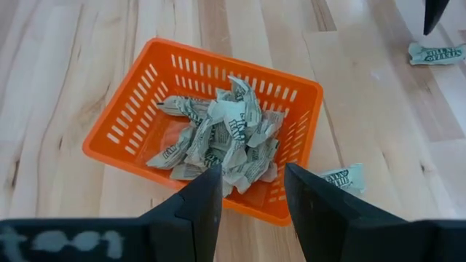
If the left and right halves of the photo were swapped, would the small pale green paper sachet at column 447, row 55 end up in the right half?

No

Which sideways direction, left or right, would not bring the gripper nearer to the small pale green paper sachet at column 447, row 55 as the camera sees it?

Left

